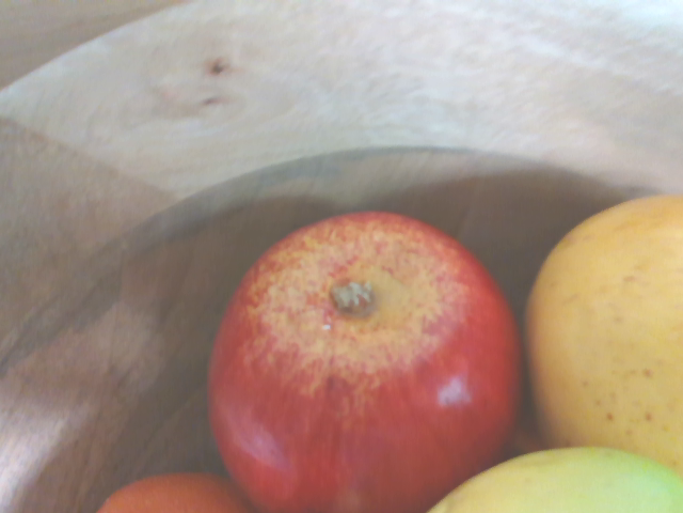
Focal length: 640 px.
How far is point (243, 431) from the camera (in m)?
0.14
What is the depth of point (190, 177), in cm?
16.3
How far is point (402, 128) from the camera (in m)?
0.16
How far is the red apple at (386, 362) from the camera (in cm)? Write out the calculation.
True size ≈ 7.2 cm
Edge pixels: (211, 362), (520, 362)
Size in pixels = 520 − 211 = 309 px
Distance from the camera = focal length × true size / size in pixels = 640 × 7.2 / 309 = 14.9 cm
